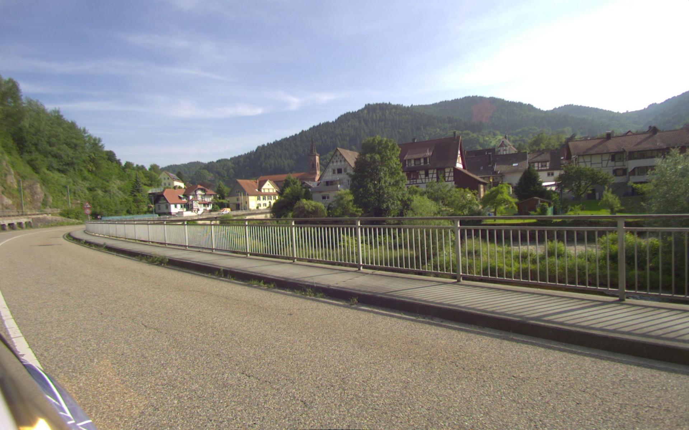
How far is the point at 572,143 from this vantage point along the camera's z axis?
65.3 metres

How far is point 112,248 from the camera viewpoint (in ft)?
60.6

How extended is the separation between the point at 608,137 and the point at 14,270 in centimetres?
7878

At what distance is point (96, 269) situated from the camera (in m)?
11.6

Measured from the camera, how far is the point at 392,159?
47601 mm

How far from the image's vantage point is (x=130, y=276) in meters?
10.0

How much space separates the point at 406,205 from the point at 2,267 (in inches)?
1956

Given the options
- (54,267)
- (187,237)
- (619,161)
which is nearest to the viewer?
(54,267)

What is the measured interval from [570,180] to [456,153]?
1893 centimetres

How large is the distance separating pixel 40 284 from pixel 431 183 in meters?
50.8

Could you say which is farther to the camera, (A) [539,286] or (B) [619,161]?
(B) [619,161]

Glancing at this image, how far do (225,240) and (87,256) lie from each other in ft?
27.4

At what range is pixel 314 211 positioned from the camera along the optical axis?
6039cm

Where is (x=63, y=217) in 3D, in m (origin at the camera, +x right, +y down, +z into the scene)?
(-59.76, 0.72, 77.61)

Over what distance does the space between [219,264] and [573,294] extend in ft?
88.7

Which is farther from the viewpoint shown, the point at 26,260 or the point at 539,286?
the point at 539,286

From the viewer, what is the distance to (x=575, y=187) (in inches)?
2545

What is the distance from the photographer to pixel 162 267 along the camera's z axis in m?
11.9

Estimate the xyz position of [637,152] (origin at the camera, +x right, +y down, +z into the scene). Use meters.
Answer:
(48.51, -9.68, 58.30)

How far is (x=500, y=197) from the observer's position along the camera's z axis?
42836mm

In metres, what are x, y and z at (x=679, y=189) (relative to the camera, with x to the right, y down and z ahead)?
(23.26, -1.59, 24.48)

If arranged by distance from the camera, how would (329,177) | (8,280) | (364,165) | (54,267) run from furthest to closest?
(329,177)
(364,165)
(54,267)
(8,280)

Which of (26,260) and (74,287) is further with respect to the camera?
(26,260)
